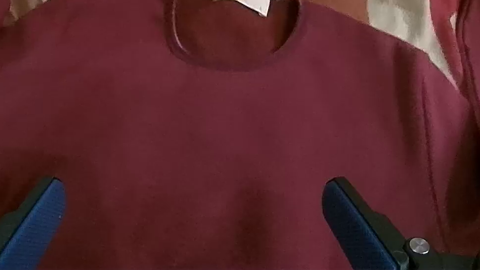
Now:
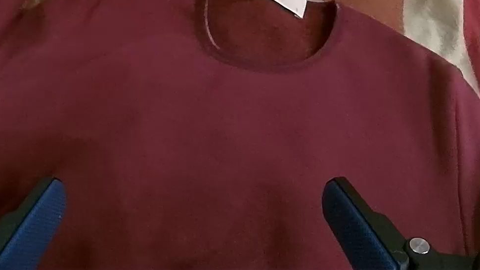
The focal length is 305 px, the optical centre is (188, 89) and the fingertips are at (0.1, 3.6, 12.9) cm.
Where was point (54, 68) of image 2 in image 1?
[35, 80]
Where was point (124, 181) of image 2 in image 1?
[108, 183]
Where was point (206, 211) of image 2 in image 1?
[186, 209]
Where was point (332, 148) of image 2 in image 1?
[302, 140]
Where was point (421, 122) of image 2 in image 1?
[388, 108]
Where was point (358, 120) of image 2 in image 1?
[325, 111]
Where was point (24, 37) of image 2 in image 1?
[7, 52]
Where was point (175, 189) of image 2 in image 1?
[156, 189]
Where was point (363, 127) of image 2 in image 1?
[329, 117]
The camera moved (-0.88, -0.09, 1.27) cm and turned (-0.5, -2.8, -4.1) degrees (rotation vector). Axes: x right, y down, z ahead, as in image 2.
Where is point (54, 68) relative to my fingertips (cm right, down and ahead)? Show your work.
Match in image 1: (35, 80)
Lens distortion: too large to triangulate
Depth by eye ~ 20.1 cm
Right of the camera ~ -9.5 cm
Down from the camera ~ -1.5 cm
From the fingertips = (right, down, depth) - fingertips = (-9.5, -1.5, 20.1) - (0.1, 3.6, 12.9) = (-9.6, -5.1, 7.2) cm
Between the fingers? no
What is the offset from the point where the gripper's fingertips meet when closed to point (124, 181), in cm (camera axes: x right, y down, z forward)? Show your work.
Match in image 1: (108, 183)
Lens distortion: too large to triangulate
Depth by eye ~ 14.5 cm
Right of the camera ~ -3.2 cm
Down from the camera ~ 4.6 cm
From the fingertips = (right, down, depth) - fingertips = (-3.2, 4.6, 14.5) - (0.1, 3.6, 12.9) = (-3.3, 1.0, 1.6) cm
Between the fingers? maybe
